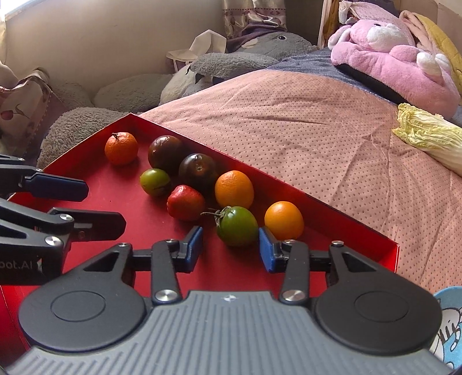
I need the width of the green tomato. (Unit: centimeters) 2.9 centimeters
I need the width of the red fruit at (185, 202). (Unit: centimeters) 2.9 centimeters
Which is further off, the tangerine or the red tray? the tangerine
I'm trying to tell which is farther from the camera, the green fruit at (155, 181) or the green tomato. the green fruit
